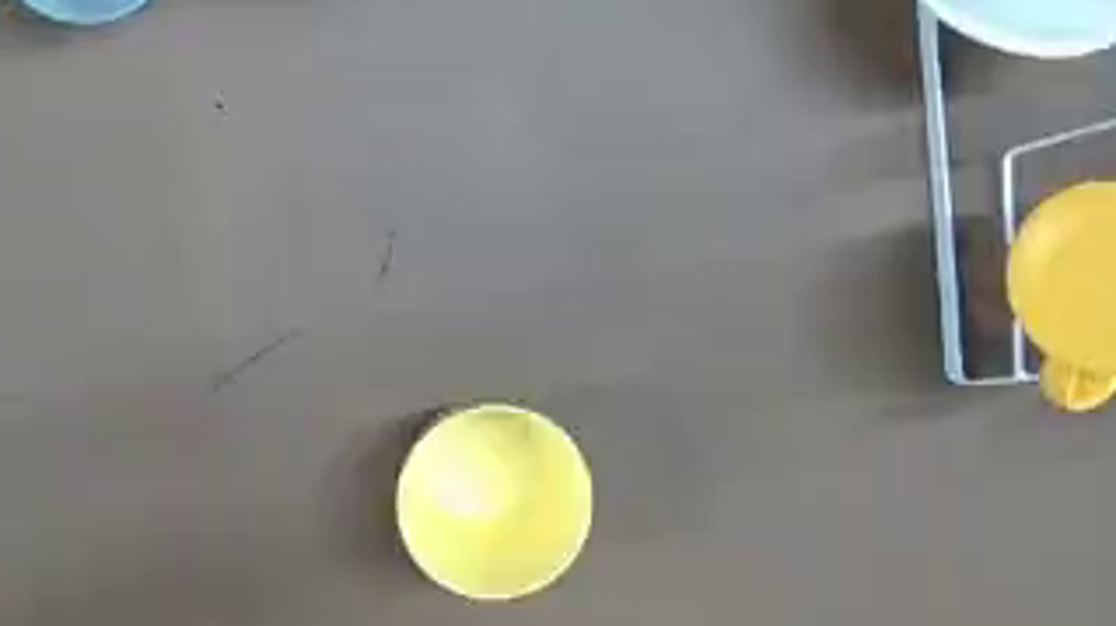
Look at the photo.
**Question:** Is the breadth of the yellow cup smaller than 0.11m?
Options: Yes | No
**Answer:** Yes

